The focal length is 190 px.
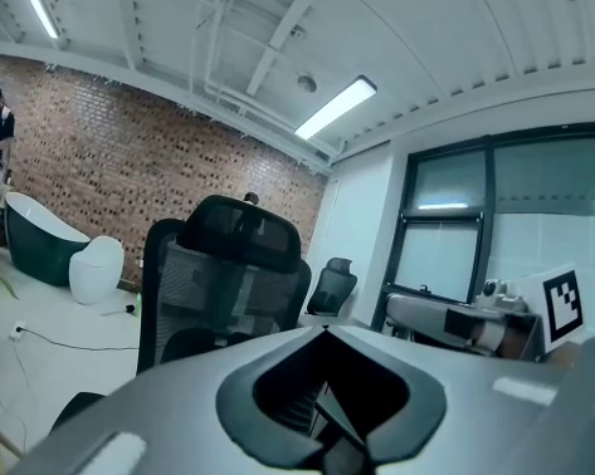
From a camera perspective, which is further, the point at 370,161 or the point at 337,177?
the point at 337,177

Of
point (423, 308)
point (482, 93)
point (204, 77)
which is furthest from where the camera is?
point (204, 77)

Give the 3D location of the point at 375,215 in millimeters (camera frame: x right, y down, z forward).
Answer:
(835, -241, 1921)

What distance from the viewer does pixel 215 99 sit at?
2.182m

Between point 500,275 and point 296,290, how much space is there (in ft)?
5.191

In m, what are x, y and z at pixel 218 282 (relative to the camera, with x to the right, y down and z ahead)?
(-0.227, 0.126, 0.527)

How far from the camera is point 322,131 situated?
2.568 meters

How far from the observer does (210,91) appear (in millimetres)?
1943

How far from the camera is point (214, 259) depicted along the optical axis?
0.524 meters

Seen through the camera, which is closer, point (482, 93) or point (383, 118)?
point (482, 93)

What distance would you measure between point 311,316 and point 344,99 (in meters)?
1.734

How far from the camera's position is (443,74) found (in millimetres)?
1064

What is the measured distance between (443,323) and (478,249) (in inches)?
65.56

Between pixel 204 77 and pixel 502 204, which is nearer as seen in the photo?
pixel 502 204

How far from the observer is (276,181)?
274.7 centimetres

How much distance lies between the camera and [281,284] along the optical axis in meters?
0.606

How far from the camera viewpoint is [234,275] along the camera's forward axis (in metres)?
0.546

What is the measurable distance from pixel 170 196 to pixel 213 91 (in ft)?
4.577

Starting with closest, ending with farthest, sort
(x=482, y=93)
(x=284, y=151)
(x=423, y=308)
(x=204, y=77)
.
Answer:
1. (x=423, y=308)
2. (x=482, y=93)
3. (x=204, y=77)
4. (x=284, y=151)

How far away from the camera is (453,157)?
5.198 feet

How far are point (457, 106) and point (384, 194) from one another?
117.3 centimetres

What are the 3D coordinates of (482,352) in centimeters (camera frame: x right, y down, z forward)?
(14.6, 9.7, 9.6)

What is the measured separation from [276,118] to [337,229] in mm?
1685
